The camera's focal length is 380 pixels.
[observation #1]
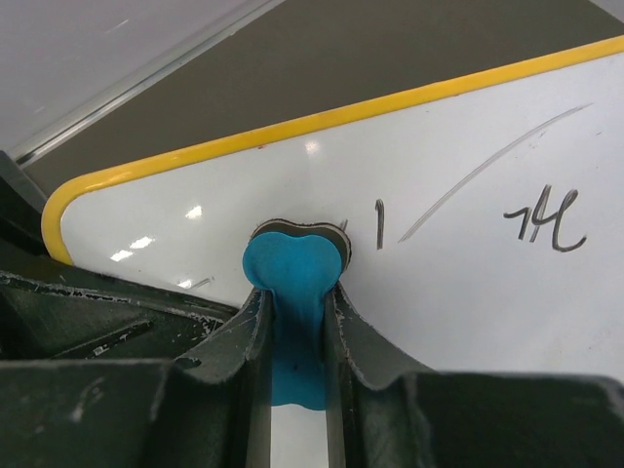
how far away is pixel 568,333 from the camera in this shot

179 millimetres

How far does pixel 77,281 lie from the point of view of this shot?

130 millimetres

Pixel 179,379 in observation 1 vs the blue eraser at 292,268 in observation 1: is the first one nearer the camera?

yes

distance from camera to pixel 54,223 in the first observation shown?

132 millimetres

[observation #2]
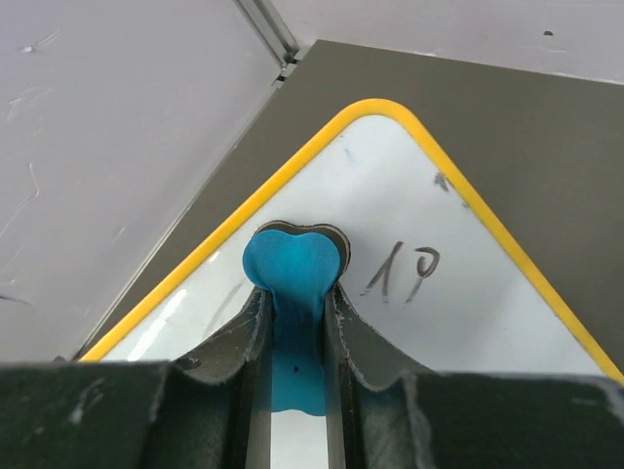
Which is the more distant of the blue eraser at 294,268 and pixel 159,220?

pixel 159,220

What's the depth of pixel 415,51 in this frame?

392 millimetres

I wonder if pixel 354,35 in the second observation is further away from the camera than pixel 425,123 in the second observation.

yes

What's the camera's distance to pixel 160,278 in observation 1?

148 millimetres

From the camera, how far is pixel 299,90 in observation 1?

333 millimetres

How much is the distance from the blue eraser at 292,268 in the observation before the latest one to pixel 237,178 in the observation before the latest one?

42 millimetres

